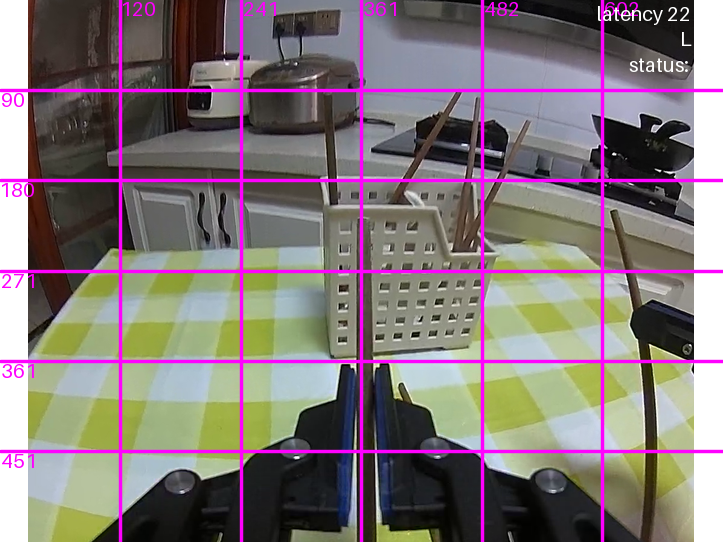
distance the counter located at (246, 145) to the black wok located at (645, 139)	905 millimeters
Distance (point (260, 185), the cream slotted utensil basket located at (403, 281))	563 millimeters
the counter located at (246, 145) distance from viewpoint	799 millimeters
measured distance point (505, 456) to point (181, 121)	1470 millimeters
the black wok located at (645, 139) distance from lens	605 millimeters
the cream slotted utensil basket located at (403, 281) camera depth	305 millimeters
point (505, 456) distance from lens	245 millimeters
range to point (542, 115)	1002 millimeters
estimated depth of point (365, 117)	1145 millimeters
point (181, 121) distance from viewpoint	1239 millimeters
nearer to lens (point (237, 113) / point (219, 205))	point (219, 205)
